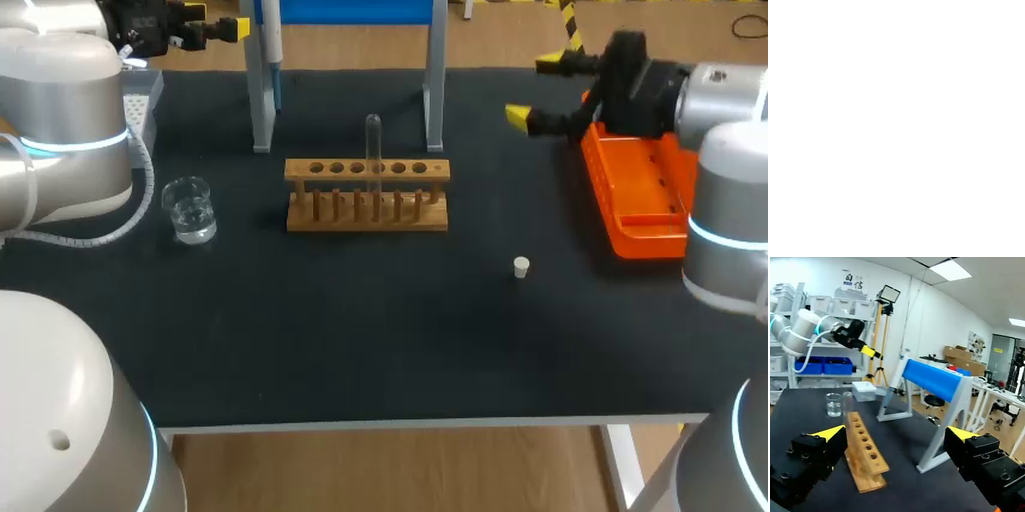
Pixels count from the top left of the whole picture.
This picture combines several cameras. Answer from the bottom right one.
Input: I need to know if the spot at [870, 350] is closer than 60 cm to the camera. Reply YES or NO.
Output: YES
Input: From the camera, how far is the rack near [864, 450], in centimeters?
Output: 28.4 cm
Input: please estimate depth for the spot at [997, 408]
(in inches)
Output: 98.9 in
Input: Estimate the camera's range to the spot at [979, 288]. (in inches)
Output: 80.2 in
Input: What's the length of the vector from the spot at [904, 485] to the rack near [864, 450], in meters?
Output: 0.138 m
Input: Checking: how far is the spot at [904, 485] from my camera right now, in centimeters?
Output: 27.9 cm
